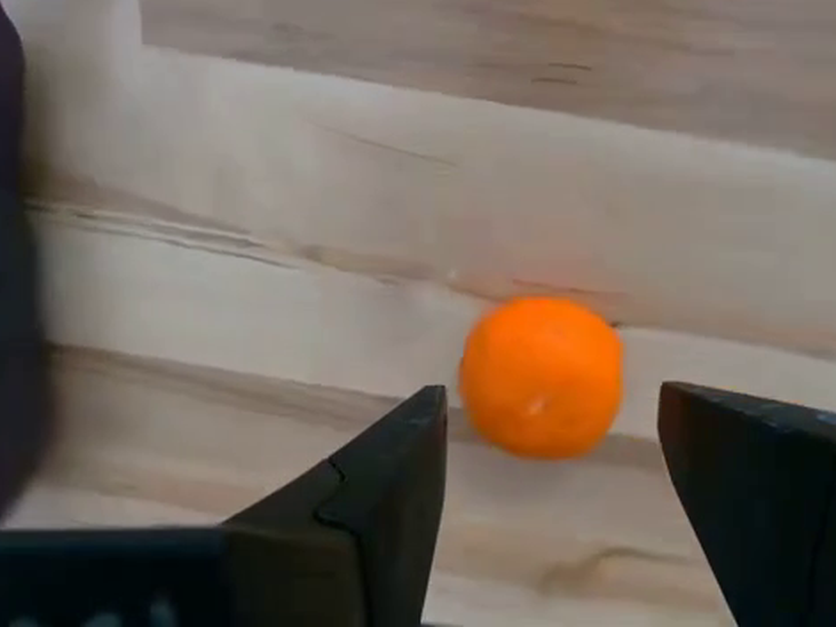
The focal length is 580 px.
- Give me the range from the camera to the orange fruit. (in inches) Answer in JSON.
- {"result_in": 5.7}
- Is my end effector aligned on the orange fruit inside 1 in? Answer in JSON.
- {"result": true}
